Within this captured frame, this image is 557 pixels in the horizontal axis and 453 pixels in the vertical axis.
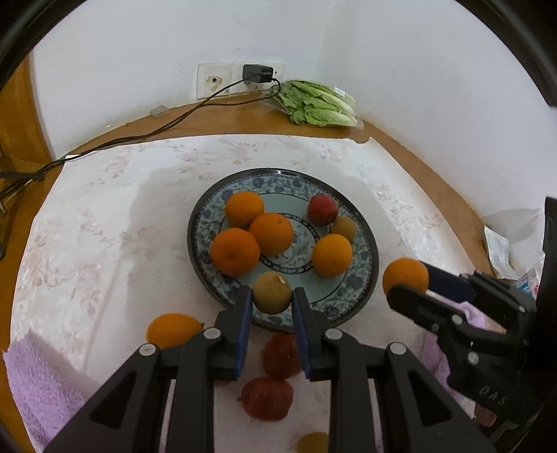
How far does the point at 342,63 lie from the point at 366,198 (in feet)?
1.732

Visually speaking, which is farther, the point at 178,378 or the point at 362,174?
the point at 362,174

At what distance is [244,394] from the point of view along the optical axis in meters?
0.101

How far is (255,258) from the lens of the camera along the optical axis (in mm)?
150

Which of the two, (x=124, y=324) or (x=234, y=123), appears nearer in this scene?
(x=124, y=324)

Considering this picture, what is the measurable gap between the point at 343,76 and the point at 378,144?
327 millimetres

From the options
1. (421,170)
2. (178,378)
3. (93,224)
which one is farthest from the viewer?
(421,170)

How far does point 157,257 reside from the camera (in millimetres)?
163

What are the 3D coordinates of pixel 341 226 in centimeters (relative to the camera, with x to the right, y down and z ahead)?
(6.6, -1.0, 19.1)

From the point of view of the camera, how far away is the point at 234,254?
14.3 centimetres

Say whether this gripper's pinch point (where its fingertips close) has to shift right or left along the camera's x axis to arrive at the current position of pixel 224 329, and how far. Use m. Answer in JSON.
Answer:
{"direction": "left", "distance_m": 0.019}

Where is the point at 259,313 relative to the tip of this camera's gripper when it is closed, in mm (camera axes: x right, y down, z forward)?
(-7, 18, 12)

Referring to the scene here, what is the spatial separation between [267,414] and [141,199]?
0.733 ft

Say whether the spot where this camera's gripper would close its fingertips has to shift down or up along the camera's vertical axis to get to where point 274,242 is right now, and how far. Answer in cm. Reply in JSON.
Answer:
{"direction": "up", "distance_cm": 3.1}

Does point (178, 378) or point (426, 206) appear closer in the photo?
point (178, 378)

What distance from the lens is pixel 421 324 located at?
0.299 feet

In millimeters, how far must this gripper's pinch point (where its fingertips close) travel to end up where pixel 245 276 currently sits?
40

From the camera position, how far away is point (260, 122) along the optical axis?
0.359 meters

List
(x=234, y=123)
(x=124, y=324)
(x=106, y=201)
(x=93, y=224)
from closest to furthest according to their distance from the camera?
(x=124, y=324), (x=93, y=224), (x=106, y=201), (x=234, y=123)

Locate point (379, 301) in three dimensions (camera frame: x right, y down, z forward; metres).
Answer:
(0.104, 0.061, 0.179)

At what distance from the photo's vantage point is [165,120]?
323mm

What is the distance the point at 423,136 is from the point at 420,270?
54.9 centimetres

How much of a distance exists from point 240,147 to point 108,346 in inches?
11.37

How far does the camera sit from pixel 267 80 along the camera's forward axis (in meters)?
0.394

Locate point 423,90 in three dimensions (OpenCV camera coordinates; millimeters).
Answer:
(410, -393, 353)

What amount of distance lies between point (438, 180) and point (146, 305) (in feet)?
2.141

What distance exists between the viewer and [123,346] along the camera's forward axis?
11.4cm
